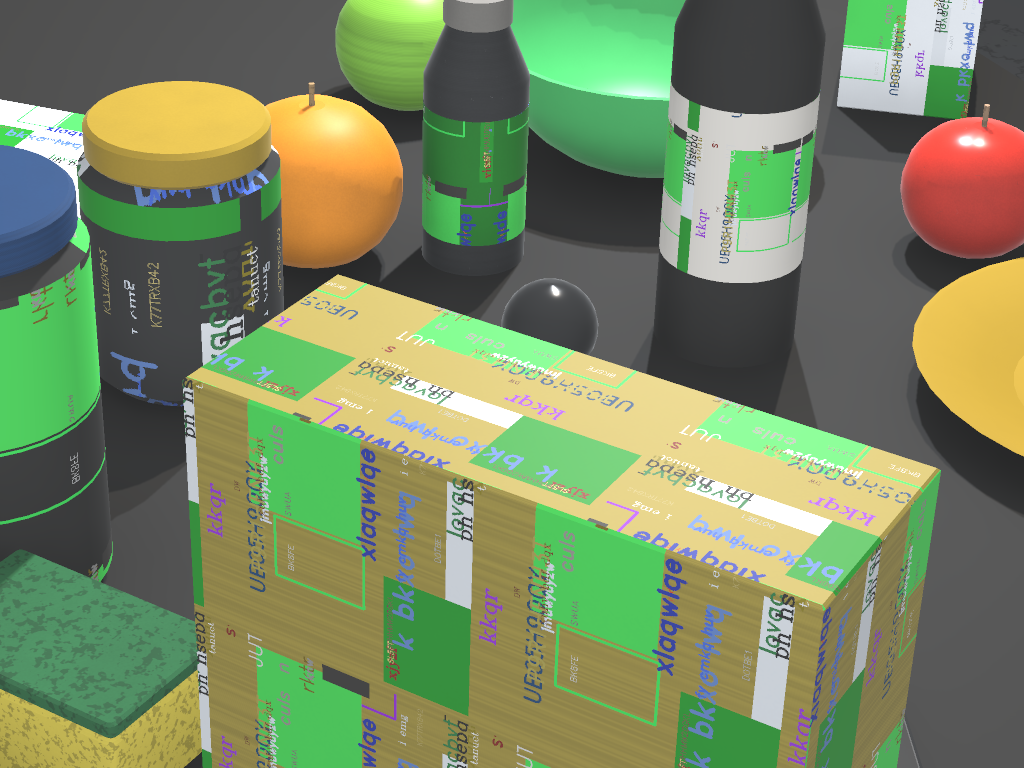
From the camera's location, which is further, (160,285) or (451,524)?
(160,285)

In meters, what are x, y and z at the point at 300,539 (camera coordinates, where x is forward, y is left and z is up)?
(0.544, 0.051, -0.037)

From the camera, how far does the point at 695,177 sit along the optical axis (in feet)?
2.994

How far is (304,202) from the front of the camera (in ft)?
3.178

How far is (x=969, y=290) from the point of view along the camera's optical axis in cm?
97.9

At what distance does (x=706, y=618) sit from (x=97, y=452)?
343 millimetres

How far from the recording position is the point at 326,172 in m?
0.968

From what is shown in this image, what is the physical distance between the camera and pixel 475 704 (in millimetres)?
537

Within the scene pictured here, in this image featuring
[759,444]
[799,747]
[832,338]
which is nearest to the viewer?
[799,747]

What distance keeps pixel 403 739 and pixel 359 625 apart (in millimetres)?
32

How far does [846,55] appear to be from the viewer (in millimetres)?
1169

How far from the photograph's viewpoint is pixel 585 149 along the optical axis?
107.0cm

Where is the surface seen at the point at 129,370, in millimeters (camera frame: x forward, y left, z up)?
(901, 151, 5)

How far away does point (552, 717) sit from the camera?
52.5 cm

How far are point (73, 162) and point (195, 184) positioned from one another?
7.56 inches

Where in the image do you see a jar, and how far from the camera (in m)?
(179,229), 0.864 m

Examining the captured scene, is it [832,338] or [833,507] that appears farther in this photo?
[832,338]

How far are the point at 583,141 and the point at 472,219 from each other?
9.3 cm
